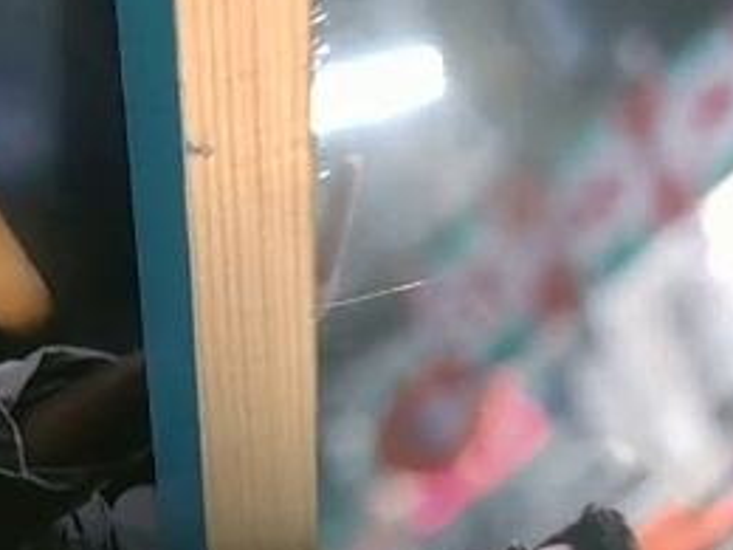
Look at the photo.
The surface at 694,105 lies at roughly 7 in from the camera.
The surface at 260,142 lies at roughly 5 in from the camera.
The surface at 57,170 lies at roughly 5 in from the camera.
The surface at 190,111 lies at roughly 5 in from the camera.
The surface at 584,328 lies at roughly 7 in from the camera.
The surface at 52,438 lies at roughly 6 in from the camera.
